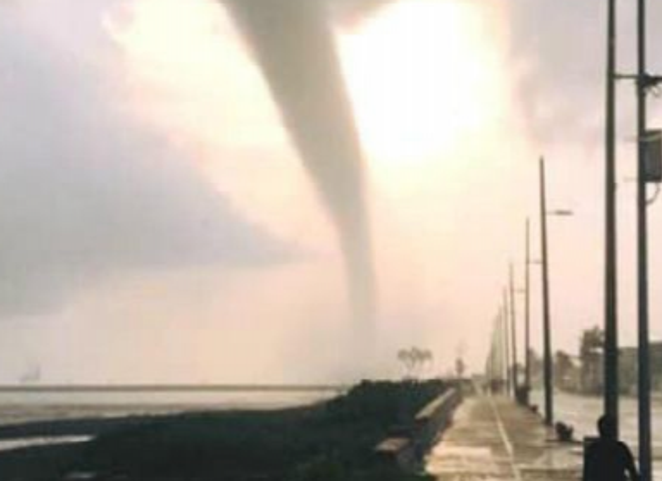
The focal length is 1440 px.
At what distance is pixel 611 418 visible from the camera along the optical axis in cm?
1603

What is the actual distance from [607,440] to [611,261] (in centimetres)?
1266

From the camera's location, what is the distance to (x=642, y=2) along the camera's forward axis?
25.8 metres

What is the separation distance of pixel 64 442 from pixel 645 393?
39.6 metres

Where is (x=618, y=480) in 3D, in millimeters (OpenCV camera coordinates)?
(2901, 2423, 14557)

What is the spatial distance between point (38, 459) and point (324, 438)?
46.2 feet

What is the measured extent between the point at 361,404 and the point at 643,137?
20.8 meters

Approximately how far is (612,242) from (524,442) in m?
16.7

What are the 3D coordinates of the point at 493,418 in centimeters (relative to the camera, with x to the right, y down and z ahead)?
(733, 800, 6487)

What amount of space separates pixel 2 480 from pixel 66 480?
8.82 meters

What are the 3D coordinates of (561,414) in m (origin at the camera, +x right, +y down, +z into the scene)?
(12.40, 9.38, 77.61)

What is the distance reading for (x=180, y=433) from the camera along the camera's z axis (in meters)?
36.1

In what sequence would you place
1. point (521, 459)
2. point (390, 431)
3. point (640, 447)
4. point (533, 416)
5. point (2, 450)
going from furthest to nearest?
point (533, 416)
point (2, 450)
point (521, 459)
point (390, 431)
point (640, 447)

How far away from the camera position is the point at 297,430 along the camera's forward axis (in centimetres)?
3933

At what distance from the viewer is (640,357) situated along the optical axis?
25.7 m

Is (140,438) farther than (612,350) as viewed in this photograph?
Yes

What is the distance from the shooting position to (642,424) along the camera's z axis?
80.2 ft

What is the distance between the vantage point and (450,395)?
2857 inches

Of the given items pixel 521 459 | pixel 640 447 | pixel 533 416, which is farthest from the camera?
pixel 533 416

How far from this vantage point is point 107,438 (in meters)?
39.3

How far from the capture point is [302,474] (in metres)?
15.6

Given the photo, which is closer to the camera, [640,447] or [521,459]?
[640,447]

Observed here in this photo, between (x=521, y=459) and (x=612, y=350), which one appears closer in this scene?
(x=612, y=350)
